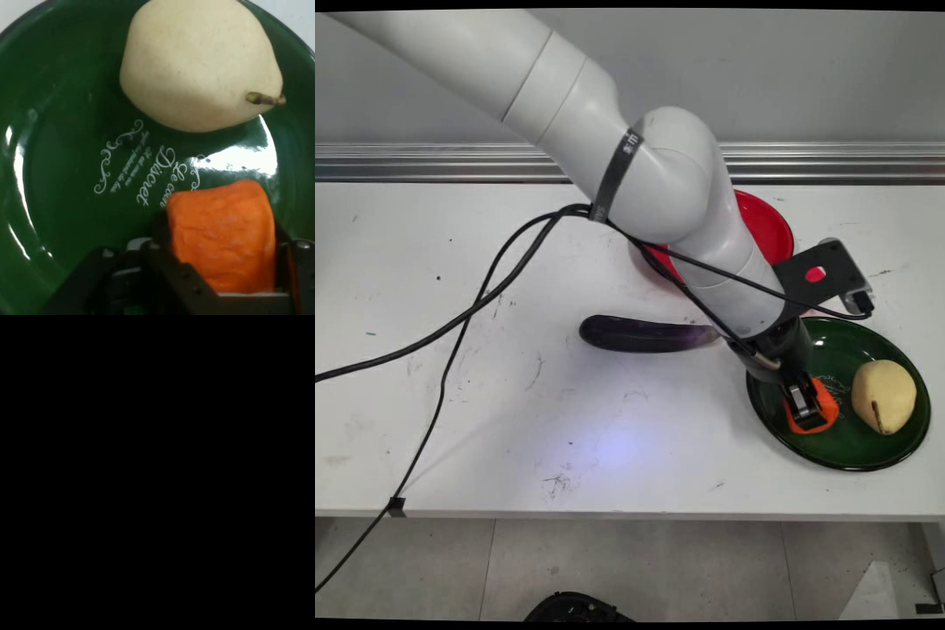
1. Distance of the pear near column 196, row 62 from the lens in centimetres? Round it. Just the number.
19
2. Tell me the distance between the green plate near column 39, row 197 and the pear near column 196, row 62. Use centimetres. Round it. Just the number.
11
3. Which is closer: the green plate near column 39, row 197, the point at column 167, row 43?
point at column 167, row 43
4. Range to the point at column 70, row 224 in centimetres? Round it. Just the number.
22
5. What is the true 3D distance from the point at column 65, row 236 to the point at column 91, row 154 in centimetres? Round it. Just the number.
5
